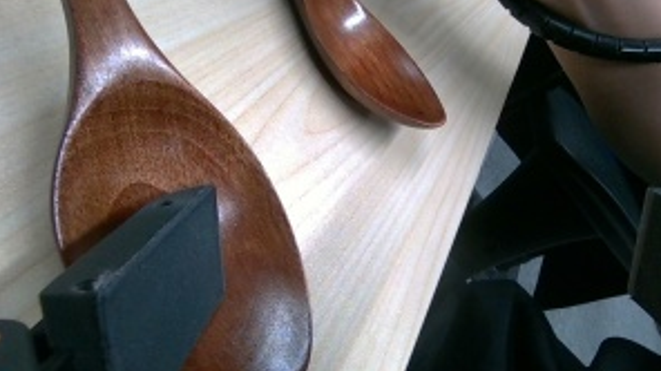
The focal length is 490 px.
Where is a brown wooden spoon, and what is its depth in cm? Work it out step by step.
Position in the image: (152, 144)
Endpoints: (56, 226), (219, 112)
Span in the image = sqrt((219 - 56)^2 + (226 - 112)^2) = 199 px
True span: about 3.4 cm
Depth = focal length * true span / span in the image = 490 * 3.4 / 199 = 8.4 cm
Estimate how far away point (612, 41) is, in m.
0.209
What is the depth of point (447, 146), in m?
0.209
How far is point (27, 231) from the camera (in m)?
0.083
